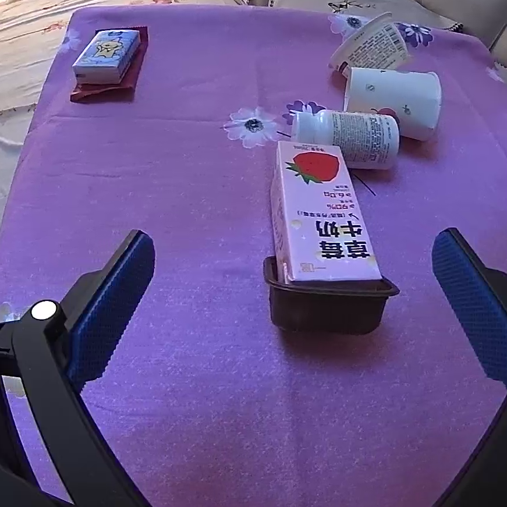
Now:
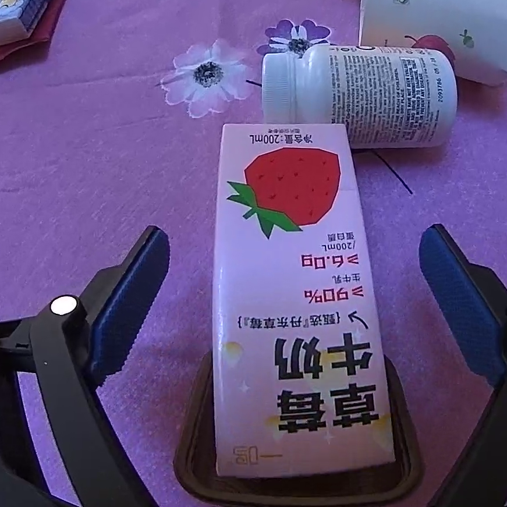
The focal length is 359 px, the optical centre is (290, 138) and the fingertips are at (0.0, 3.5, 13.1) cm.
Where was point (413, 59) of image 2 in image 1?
[375, 118]
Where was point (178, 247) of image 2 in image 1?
[241, 214]
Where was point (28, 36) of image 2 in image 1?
[118, 82]
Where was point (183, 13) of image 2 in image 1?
[233, 88]
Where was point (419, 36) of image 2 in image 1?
[379, 108]
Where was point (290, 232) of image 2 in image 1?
[317, 183]
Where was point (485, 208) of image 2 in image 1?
[422, 207]
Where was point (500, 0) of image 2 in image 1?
[429, 89]
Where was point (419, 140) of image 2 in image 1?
[378, 162]
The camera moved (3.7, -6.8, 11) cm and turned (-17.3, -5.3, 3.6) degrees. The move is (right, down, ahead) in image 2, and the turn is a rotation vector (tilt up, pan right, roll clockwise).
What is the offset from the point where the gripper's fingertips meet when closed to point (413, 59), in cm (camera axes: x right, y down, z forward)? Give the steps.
Same point in image 1: (375, 118)
Lens distortion: small
Without the rotation = (375, 118) rotated by (17.3, 5.3, -3.6) degrees = (413, -6)
Disparity in y = -6 − 59 = -65 px
Pixels from centre = -6 − 138 = -144 px
Depth = (focal length × move down − pixels from centre × move ahead) ÷ disparity = (359 × (-6.8) − (-144) × 11) ÷ (-65) = (-2441.2 − (-1584)) ÷ (-65) = -857.2 ÷ (-65) = 13.2 cm
Right of the camera ≈ 4.8 cm
Down from the camera ≈ -3.1 cm
From the fingertips = (right, down, depth) − fingertips = (4.8, -3.1, 13.2) − (0.0, 3.5, 13.1) = (4.8, -6.6, 0.1) cm
Between the fingers? no
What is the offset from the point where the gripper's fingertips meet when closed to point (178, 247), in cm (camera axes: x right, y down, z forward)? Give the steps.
Same point in image 1: (241, 214)
Lens distortion: noticeable, but triangulation still works here
Without the rotation = (241, 214) rotated by (17.3, 5.3, -3.6) degrees = (277, 106)
Disparity in y = 106 − 247 = -141 px
Pixels from centre = 106 − 138 = -32 px
Depth = (focal length × move down − pixels from centre × move ahead) ÷ disparity = (359 × (-6.8) − (-32) × 11) ÷ (-141) = (-2441.2 − (-352)) ÷ (-141) = -2089.2 ÷ (-141) = 14.8 cm
Right of the camera ≈ -4.9 cm
Down from the camera ≈ 4.8 cm
From the fingertips = (right, down, depth) − fingertips = (-4.9, 4.8, 14.8) − (0.0, 3.5, 13.1) = (-4.9, 1.3, 1.7) cm
Between the fingers? maybe
